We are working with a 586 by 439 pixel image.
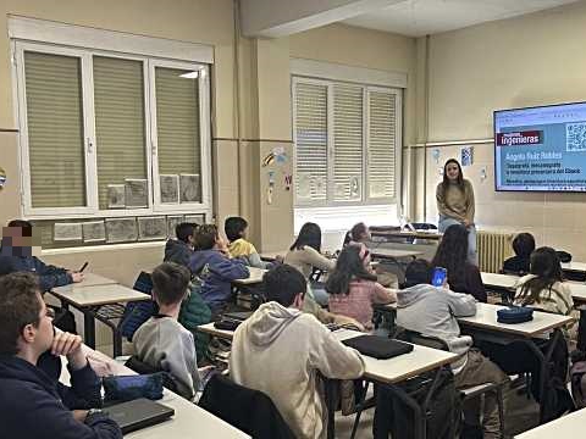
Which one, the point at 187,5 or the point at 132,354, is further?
the point at 187,5

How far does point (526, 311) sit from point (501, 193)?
4.35 meters

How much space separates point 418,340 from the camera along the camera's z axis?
316 centimetres

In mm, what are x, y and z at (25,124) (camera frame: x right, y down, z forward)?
(-2211, -781, 5118)

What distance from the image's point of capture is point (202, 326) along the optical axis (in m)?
3.33

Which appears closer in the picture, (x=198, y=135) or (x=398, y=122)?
(x=198, y=135)

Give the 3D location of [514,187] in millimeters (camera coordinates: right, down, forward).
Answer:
(2610, -381, 7149)

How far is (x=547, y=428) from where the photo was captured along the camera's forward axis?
1843mm

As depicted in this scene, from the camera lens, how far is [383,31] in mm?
7789

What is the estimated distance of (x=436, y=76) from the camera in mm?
8125

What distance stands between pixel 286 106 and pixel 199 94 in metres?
0.95

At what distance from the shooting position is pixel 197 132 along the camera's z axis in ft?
20.3

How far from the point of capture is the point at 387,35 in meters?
7.88

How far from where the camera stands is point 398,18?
7.25 m

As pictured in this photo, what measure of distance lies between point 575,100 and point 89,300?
5.45m

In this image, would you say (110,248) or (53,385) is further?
(110,248)

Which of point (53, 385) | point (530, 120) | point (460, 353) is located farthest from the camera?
point (530, 120)

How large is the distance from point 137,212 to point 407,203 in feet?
13.1

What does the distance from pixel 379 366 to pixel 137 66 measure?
166 inches

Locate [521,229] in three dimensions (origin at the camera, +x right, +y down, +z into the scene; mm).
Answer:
(2716, 123, 7201)

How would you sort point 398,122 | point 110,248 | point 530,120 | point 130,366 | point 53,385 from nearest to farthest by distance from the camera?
point 53,385, point 130,366, point 110,248, point 530,120, point 398,122

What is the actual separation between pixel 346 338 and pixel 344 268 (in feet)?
2.90

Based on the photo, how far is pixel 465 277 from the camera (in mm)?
3823
